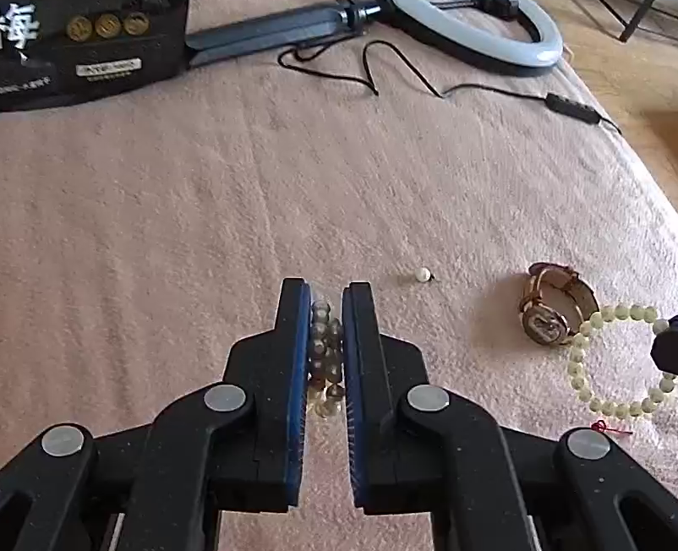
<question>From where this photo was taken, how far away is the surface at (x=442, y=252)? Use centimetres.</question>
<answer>34.4 centimetres</answer>
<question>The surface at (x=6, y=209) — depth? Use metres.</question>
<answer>0.262 metres</answer>
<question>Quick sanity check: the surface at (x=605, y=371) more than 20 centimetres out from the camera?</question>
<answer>yes</answer>
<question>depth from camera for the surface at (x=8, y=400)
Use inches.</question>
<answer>8.4 inches</answer>
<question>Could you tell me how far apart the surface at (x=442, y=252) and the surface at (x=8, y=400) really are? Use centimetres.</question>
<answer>27.5 centimetres</answer>
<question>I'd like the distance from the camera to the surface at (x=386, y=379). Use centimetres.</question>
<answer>9.3 centimetres</answer>
